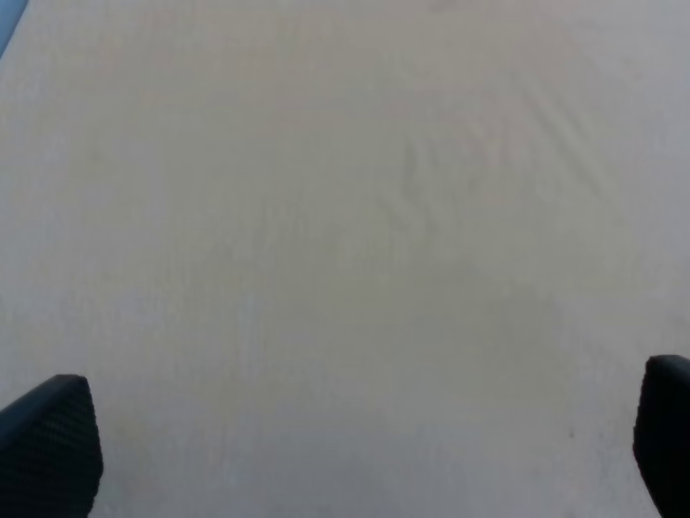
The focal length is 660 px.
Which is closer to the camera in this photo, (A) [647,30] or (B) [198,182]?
(B) [198,182]

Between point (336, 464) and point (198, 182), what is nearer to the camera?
point (336, 464)

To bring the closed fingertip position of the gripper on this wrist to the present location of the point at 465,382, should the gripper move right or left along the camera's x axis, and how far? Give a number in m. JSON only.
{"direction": "right", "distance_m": 0.064}

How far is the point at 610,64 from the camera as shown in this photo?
53.5 cm

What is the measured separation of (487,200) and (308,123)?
0.463 feet

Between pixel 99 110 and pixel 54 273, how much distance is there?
0.449 ft

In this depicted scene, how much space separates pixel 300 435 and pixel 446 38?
34.8 centimetres

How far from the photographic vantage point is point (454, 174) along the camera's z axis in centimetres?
46.4

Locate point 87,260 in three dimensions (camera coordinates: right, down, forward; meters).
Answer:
(-0.161, 0.000, 0.409)

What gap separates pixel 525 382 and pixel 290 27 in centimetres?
33.7

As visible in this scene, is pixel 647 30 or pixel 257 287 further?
pixel 647 30

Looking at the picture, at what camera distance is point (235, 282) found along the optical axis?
40.7 centimetres

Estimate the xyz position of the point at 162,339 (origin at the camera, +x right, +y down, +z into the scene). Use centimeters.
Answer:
(-10.8, 4.6, 38.4)

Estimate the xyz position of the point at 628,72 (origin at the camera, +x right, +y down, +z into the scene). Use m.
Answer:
(0.223, -0.150, 0.531)

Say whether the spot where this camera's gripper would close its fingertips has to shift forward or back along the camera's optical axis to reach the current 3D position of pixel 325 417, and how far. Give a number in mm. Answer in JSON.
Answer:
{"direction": "forward", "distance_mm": 245}

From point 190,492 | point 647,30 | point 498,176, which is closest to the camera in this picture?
point 190,492

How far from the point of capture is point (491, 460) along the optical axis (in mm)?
358

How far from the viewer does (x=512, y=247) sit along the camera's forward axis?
43.3 centimetres

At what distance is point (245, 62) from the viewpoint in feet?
1.681

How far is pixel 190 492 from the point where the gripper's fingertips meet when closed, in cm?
25.2

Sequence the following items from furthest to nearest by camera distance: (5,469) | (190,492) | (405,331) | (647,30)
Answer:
(647,30) > (405,331) > (190,492) > (5,469)

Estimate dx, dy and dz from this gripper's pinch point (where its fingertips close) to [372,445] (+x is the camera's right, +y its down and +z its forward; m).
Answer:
(0.009, 0.072, 0.238)

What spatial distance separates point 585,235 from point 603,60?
0.587ft

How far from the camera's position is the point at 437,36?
1.777 feet

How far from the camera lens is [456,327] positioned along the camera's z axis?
399 mm

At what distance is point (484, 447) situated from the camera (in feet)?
1.185

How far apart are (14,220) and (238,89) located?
0.597ft
